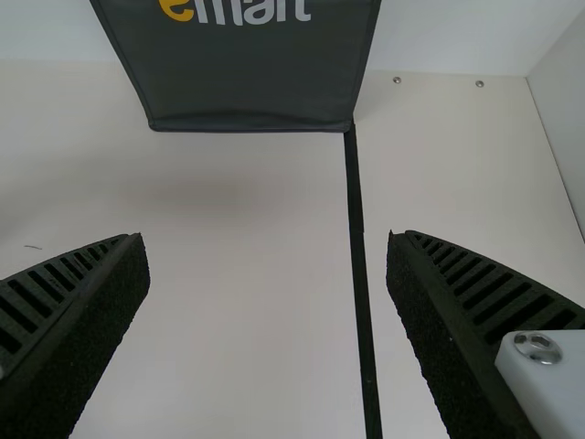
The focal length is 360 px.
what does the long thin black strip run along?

the pale tabletop

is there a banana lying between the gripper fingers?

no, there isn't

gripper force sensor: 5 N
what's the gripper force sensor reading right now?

the gripper force sensor reads 5 N.

What's the straight distance from the cream table at (229, 209) over to point (328, 313)?

Measured point to point, the cream table at (229, 209) and point (328, 313) are 7 inches apart.

How far is point (180, 379) away from point (263, 350)?

Taking depth into account, point (180, 379) and point (263, 350) are 4 inches apart.

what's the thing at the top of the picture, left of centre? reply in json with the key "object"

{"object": "dark grey bag with emart lettering"}

